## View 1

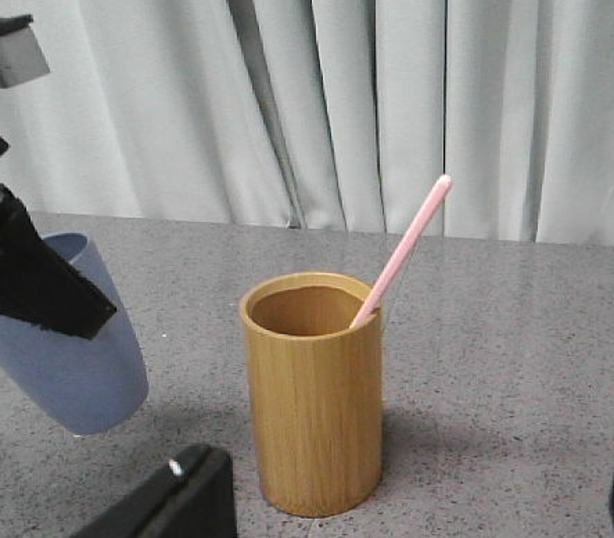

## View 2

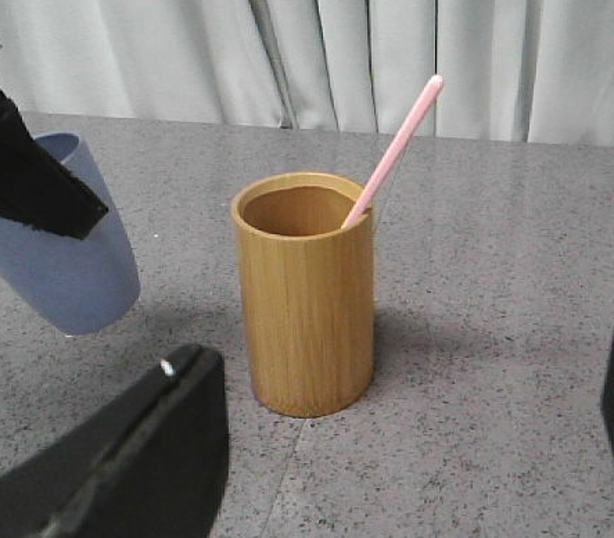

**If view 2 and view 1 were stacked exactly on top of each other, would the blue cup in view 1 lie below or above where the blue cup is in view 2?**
Below.

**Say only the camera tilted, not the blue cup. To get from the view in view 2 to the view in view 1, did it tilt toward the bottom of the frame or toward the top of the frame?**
Toward the top of the frame.

